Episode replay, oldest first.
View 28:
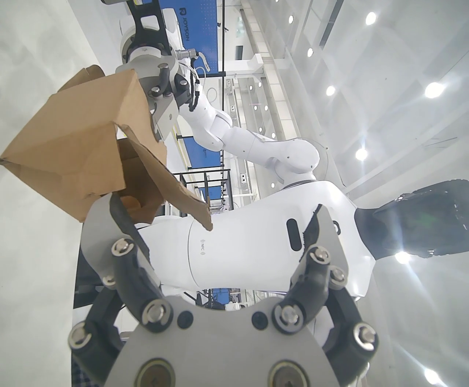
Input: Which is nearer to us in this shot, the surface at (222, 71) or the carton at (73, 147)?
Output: carton at (73, 147)
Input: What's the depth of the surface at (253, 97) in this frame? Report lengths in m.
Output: 6.34
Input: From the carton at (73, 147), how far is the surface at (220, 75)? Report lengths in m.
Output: 3.42
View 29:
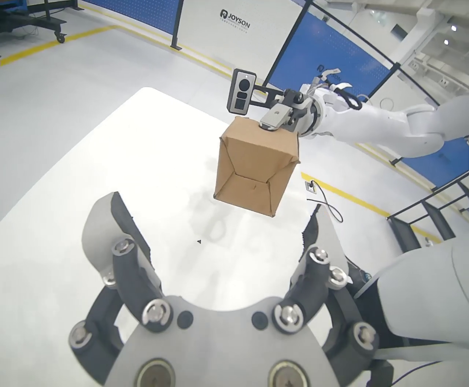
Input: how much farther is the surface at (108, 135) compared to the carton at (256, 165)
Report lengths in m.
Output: 0.20
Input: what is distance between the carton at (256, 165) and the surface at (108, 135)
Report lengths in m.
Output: 0.37
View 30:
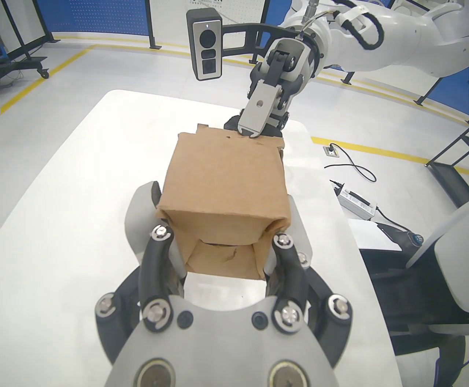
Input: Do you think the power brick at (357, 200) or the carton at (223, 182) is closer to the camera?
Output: carton
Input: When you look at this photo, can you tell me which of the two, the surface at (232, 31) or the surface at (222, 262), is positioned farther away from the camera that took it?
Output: surface at (232, 31)
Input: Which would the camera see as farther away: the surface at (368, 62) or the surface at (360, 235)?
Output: surface at (360, 235)
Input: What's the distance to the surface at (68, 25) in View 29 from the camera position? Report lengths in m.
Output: 1.81
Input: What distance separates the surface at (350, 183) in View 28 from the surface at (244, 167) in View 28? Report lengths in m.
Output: 3.00
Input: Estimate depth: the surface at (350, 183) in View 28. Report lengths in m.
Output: 4.08
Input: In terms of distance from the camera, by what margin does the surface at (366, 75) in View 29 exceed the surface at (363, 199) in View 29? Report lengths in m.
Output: 0.30
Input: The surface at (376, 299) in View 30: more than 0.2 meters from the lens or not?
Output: yep
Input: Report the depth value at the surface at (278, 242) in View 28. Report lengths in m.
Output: 0.39
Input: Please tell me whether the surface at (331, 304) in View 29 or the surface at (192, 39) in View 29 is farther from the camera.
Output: surface at (192, 39) in View 29
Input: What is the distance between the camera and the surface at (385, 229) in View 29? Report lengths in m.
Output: 1.81
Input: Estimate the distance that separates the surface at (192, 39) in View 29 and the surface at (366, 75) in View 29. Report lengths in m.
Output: 2.52
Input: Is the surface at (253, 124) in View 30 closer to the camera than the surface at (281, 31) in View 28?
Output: yep
